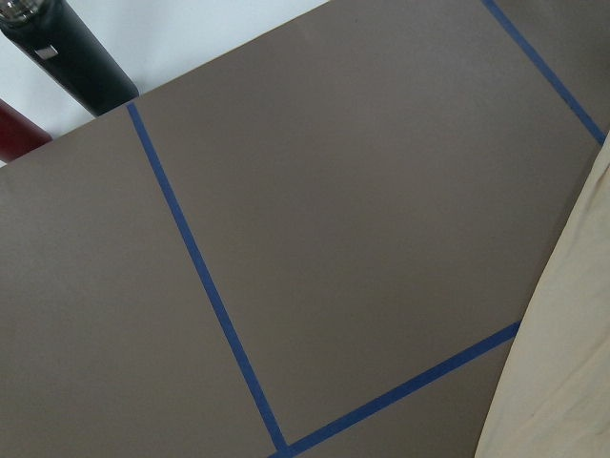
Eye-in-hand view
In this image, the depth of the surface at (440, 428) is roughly 37.7 cm.
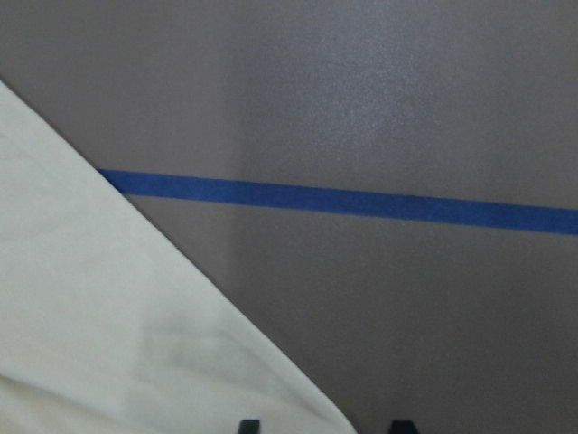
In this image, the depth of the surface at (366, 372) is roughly 15.5 cm.
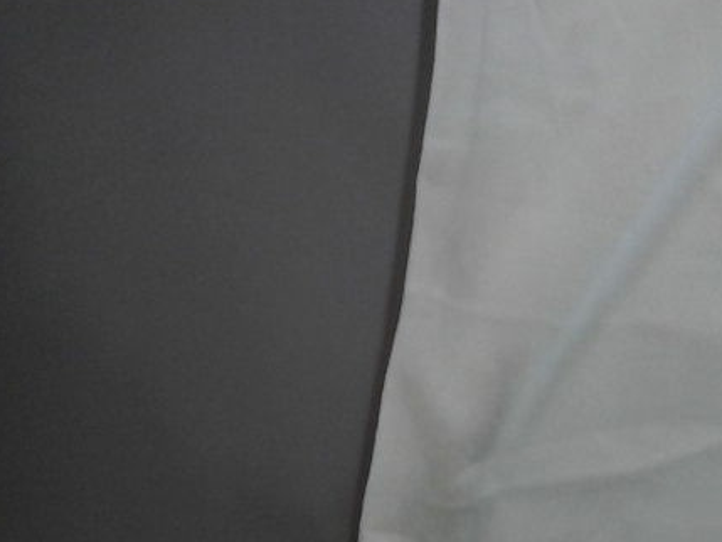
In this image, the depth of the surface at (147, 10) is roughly 16.0 cm.
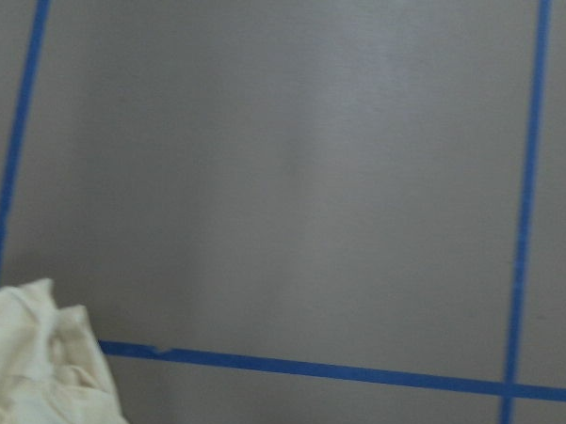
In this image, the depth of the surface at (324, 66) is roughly 34.6 cm.
